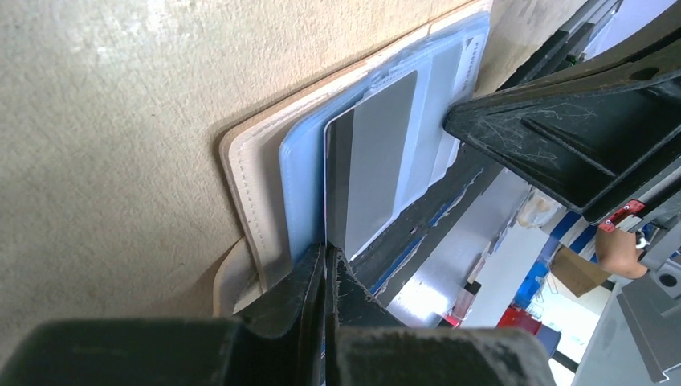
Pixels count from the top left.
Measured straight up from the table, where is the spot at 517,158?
Its height is 4.5 cm.

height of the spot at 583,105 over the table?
It's 6.1 cm up.

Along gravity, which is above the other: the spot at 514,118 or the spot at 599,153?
It's the spot at 599,153.

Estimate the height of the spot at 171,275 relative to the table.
Its height is 0.0 cm.

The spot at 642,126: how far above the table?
Its height is 8.5 cm.

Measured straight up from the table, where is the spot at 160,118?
It's 0.0 cm up.

